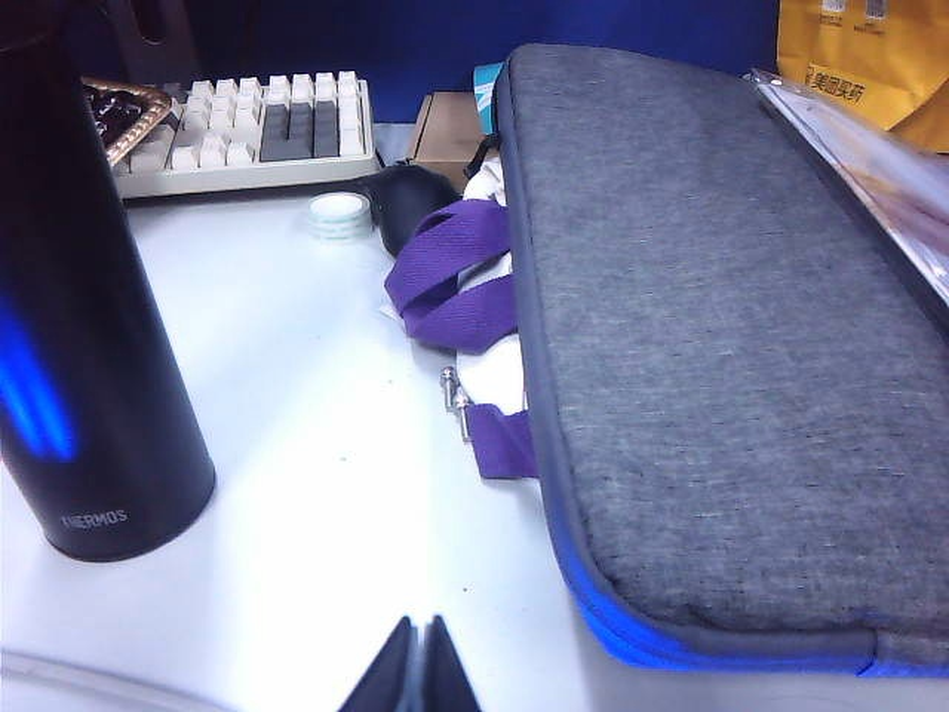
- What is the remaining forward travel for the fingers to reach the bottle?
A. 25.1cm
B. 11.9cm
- B
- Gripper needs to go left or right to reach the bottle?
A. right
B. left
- B
